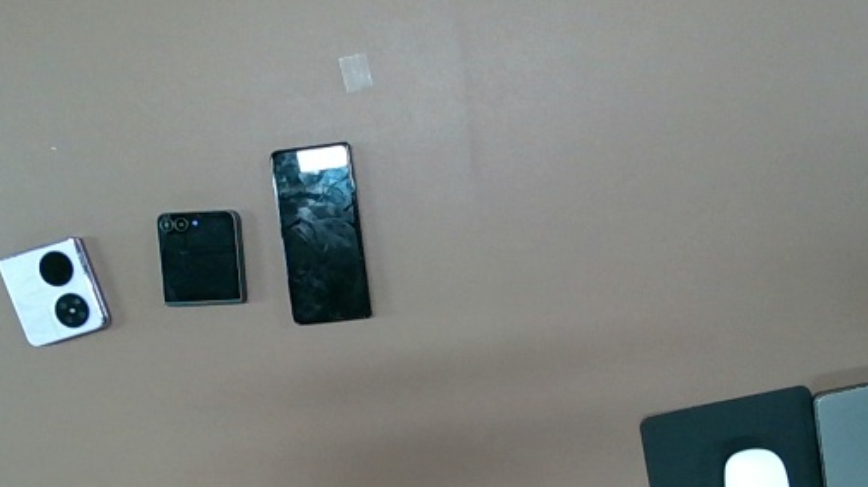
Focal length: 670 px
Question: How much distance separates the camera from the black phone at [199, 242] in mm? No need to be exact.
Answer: roughly 592 millimeters

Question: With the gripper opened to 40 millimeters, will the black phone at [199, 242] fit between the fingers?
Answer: no

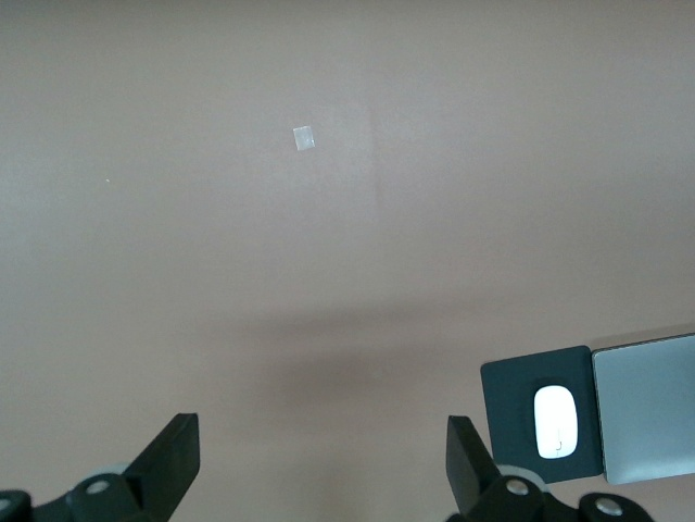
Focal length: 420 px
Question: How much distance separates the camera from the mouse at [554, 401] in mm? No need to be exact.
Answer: roughly 609 millimeters

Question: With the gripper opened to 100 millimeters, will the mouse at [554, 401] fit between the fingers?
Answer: yes

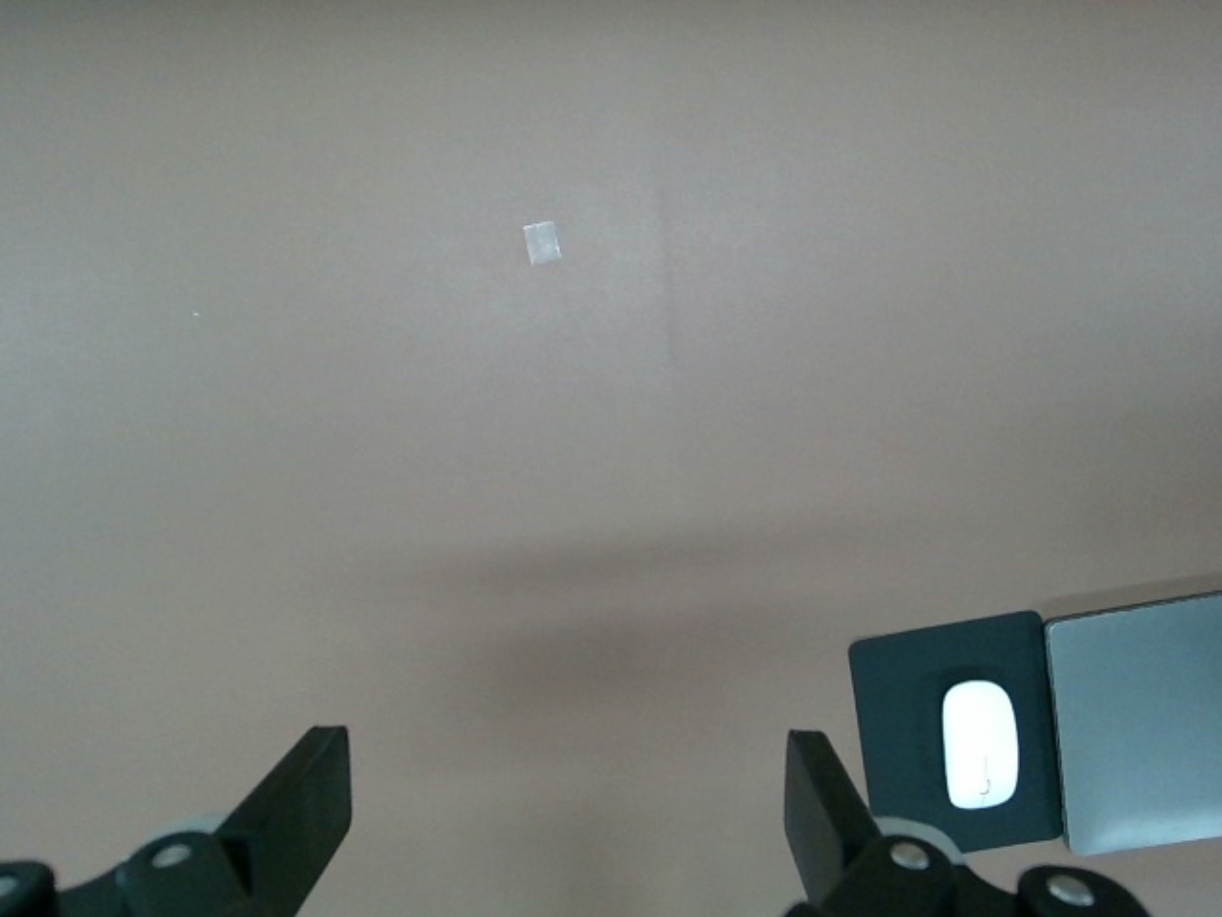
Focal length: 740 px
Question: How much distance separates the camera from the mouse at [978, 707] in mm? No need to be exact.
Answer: roughly 609 millimeters

